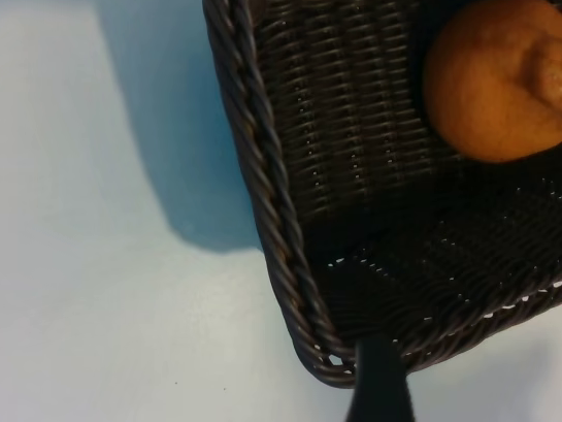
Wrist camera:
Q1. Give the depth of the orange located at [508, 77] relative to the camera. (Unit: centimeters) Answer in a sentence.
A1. From the lens, the orange located at [508, 77] is about 27.2 centimeters away.

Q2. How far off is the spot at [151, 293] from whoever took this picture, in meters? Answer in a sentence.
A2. The camera sees the spot at [151, 293] at a depth of 0.309 meters.

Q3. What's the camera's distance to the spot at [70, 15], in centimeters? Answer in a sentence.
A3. Seen from the camera, the spot at [70, 15] lies at a depth of 25.8 centimeters.

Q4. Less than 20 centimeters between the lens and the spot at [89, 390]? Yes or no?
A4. no

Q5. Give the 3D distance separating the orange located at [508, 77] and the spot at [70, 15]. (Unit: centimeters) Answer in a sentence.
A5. The orange located at [508, 77] and the spot at [70, 15] sit about 22.1 centimeters from each other.

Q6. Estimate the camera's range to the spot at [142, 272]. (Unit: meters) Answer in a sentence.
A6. The estimated depth of the spot at [142, 272] from the camera is 0.304 meters.

